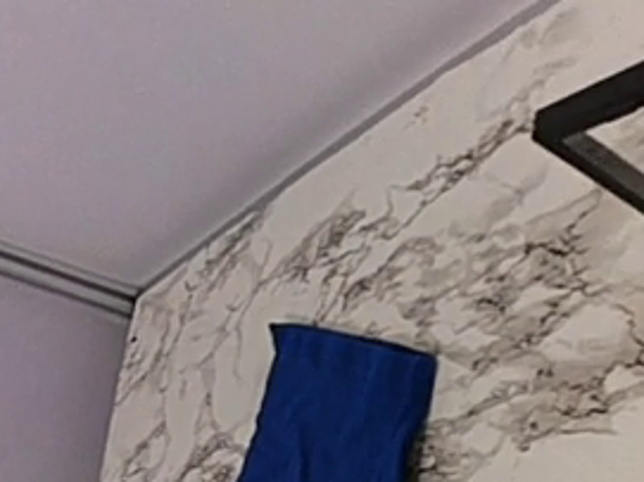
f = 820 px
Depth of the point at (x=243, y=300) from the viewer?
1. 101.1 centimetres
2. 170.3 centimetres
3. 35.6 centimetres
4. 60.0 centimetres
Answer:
4.
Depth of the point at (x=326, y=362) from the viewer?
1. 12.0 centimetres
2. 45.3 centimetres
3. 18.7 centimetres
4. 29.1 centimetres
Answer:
2.
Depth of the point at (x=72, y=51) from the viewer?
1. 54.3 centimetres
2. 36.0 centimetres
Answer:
1.
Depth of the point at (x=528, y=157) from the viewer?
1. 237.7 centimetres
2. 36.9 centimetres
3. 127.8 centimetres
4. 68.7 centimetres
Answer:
2.
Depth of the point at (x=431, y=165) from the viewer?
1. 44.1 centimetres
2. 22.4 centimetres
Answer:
1.
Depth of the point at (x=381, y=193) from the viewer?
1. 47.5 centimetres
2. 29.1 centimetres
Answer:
1.
